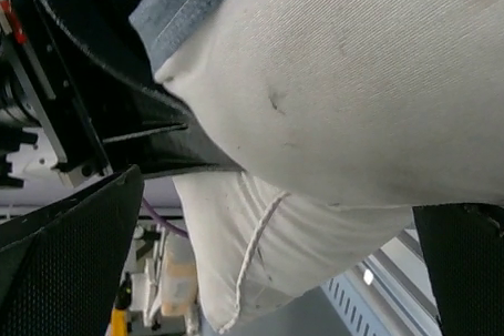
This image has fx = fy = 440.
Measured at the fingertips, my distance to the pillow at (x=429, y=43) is 86 millimetres.
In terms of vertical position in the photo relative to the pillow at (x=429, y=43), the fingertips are further down.
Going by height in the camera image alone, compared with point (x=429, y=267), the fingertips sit higher.
